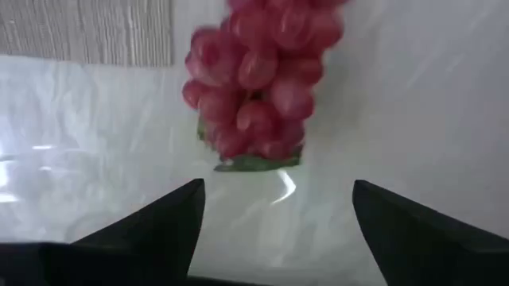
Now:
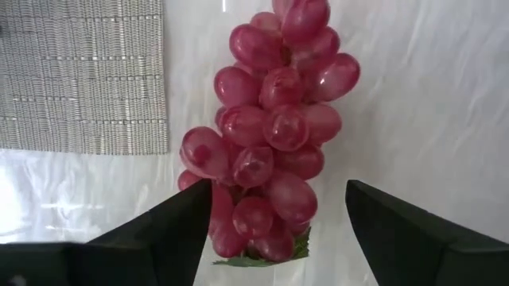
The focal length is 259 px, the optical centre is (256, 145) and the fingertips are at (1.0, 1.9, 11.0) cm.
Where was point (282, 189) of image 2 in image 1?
[283, 92]
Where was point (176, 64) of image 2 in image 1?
out of view
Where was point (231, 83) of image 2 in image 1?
out of view
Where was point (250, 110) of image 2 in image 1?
[258, 11]
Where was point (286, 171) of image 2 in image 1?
[288, 76]
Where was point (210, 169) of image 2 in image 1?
[216, 71]
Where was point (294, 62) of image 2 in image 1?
out of view
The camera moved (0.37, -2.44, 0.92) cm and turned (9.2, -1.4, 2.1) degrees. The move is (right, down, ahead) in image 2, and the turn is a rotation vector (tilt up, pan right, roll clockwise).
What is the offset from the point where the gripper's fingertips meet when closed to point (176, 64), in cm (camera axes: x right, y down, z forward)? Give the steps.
In image 1: out of view, so can't triangulate
Depth ≈ 13.3 cm
Right of the camera = (x − centre x) × depth / focal length = (176 − 256) × 13.3 / 259 = -4.1 cm
Down from the camera = (y − centre y) × depth / focal length = (64 − 145) × 13.3 / 259 = -4.2 cm
Offset = (right, down, depth) − fingertips = (-4.1, -4.2, 13.3) − (1.0, 1.9, 11.0) = (-5.1, -6.1, 2.3) cm
Between the fingers? no
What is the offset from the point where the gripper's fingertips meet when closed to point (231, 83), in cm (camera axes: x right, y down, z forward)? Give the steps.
In image 1: out of view, so can't triangulate
Depth ≈ 9.9 cm
Right of the camera = (x − centre x) × depth / focal length = (231 − 256) × 9.9 / 259 = -1.0 cm
Down from the camera = (y − centre y) × depth / focal length = (83 − 145) × 9.9 / 259 = -2.4 cm
Offset = (right, down, depth) − fingertips = (-1.0, -2.4, 9.9) − (1.0, 1.9, 11.0) = (-2.0, -4.3, -1.1) cm
Between the fingers? no
